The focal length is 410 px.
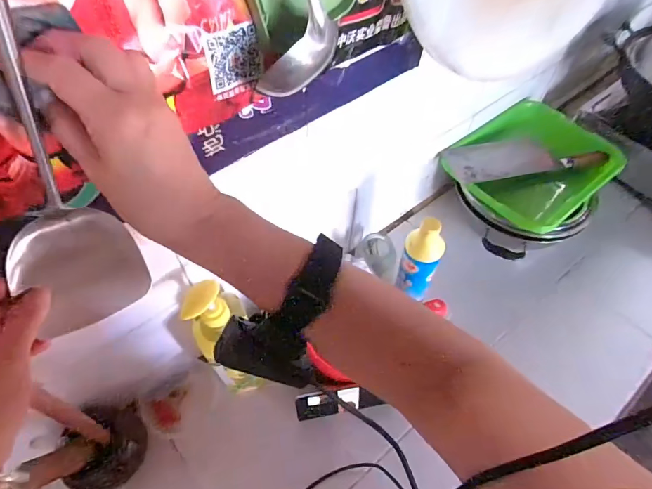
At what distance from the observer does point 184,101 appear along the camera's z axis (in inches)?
13.70

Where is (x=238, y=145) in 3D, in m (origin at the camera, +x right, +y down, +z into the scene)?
(-0.093, -0.105, 0.438)

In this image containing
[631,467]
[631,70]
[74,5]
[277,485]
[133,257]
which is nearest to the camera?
[631,467]

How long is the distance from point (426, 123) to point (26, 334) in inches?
27.35

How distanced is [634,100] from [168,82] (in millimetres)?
930

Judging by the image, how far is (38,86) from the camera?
24.0cm

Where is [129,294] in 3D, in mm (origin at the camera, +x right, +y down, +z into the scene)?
(-171, 44, 358)

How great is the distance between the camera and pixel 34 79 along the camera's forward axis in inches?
9.34

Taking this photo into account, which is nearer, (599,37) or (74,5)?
(74,5)

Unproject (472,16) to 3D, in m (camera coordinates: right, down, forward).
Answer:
(0.147, -0.228, 0.413)

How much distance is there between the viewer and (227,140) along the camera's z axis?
1.387 feet

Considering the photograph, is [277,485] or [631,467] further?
[277,485]

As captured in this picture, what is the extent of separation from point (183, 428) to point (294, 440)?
0.559 ft

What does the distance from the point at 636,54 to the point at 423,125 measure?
1.612 feet

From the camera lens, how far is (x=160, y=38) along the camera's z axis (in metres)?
0.307

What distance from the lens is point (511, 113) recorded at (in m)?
0.863

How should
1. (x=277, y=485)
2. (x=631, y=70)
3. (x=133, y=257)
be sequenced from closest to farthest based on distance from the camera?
(x=133, y=257) < (x=277, y=485) < (x=631, y=70)

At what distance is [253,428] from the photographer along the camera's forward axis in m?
0.625

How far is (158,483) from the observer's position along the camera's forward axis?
0.595 meters

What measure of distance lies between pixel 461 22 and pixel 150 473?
703mm

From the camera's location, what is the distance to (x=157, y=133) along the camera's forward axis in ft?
0.817

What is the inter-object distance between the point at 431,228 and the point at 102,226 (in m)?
0.420

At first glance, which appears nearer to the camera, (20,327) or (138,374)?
(20,327)
